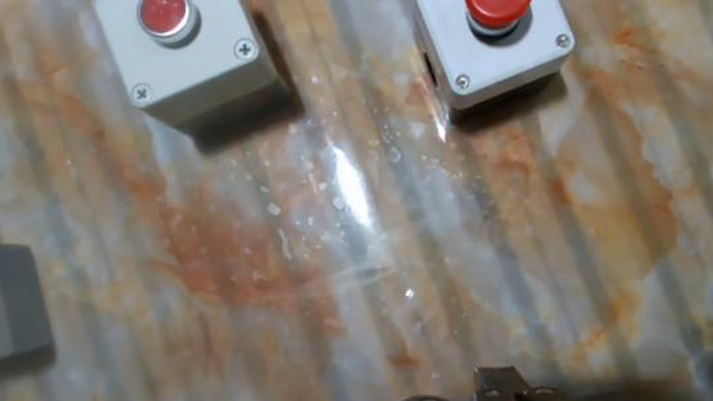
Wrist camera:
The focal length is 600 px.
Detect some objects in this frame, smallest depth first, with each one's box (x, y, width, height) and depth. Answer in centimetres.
- white push button box: [96, 0, 188, 131]; 32.2 cm
- white push button box: [416, 0, 158, 111]; 33.2 cm

